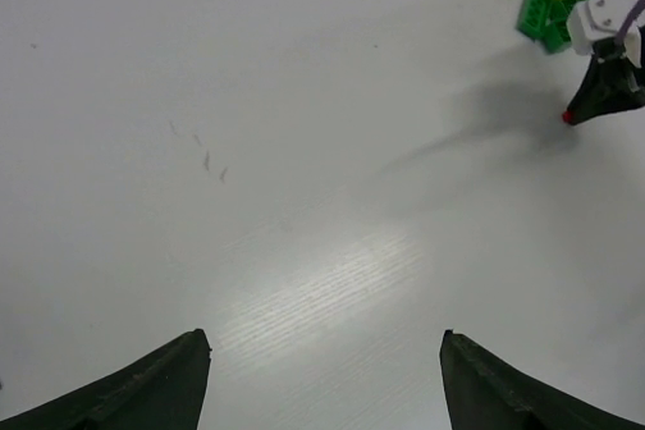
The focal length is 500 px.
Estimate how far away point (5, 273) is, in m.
0.354
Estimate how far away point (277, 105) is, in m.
0.462
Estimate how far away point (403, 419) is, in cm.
44.1
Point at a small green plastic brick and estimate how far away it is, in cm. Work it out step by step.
Position in the image: (554, 39)
Opposite edges: (551, 22), (559, 52)
Size in the image = sqrt((559 - 551)^2 + (52 - 22)^2) = 31 px
Physical size ≈ 3.7 cm
Depth = focal length * physical size / size in the image = 500 * 3.7 / 31 = 59.7 cm
